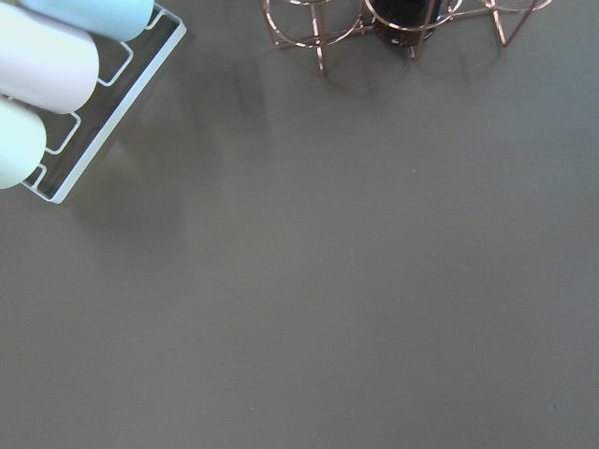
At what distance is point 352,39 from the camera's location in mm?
434

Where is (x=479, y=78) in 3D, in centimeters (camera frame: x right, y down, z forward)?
(17.2, -14.3, 41.7)

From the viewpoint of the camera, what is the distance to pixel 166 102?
0.440 m

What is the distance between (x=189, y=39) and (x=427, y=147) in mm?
265

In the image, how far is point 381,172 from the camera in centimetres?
41.1

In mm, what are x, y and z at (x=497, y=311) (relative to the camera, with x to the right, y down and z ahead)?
(174, 74, 384)

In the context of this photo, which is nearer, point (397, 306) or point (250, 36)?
point (397, 306)

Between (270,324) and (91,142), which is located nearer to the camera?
(270,324)

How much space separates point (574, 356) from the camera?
37.3 cm

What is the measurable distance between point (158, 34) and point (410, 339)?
39.0 cm

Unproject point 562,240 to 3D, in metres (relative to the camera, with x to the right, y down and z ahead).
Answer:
(0.235, 0.012, 0.389)

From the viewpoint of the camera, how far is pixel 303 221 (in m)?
0.411

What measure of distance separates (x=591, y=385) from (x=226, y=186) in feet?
1.210

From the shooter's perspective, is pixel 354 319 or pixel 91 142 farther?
pixel 91 142

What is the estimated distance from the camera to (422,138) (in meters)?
0.413

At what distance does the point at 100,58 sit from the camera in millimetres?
446

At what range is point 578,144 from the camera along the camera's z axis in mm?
400

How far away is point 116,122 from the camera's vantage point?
1.442ft

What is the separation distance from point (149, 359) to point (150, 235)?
117 mm

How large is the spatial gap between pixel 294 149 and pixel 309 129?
0.024m

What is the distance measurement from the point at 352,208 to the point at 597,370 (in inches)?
9.92
